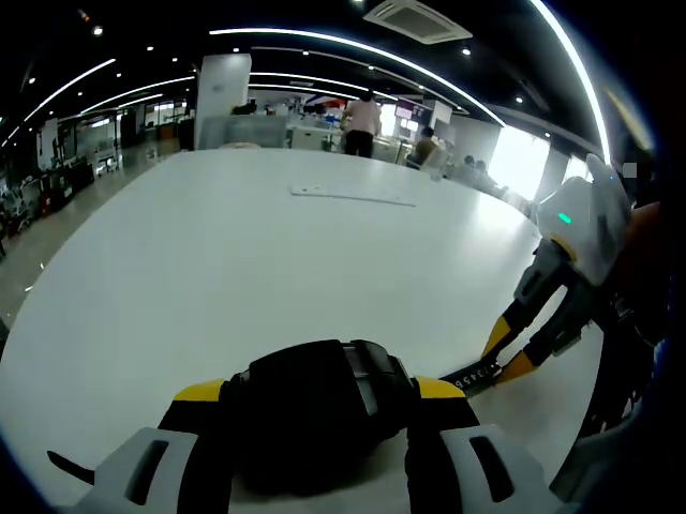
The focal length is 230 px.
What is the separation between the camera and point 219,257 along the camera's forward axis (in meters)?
0.237

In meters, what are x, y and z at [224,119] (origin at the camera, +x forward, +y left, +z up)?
(0.855, 0.524, 0.746)

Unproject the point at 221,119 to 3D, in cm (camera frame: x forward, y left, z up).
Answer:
(85.0, 54.1, 74.8)

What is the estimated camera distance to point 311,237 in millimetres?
305

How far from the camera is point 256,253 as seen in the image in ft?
0.840

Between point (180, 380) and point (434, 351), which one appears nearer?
point (180, 380)

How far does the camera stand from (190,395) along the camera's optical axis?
0.073 meters

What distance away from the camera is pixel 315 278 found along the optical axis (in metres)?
0.239

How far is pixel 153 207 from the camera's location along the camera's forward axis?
30.9 centimetres

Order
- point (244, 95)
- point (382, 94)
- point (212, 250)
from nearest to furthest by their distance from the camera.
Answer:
point (212, 250) → point (244, 95) → point (382, 94)

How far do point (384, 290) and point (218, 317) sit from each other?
0.556 feet

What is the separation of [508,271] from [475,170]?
3.739 meters

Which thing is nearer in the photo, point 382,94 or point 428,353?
point 428,353

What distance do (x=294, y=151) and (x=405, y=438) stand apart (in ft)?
3.124

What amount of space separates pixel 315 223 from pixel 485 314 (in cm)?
27.4

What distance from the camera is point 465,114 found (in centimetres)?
442.4

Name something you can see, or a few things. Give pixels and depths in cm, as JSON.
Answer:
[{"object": "black tape measure", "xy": [316, 413], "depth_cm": 5.8}]

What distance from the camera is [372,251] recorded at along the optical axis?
0.306 metres
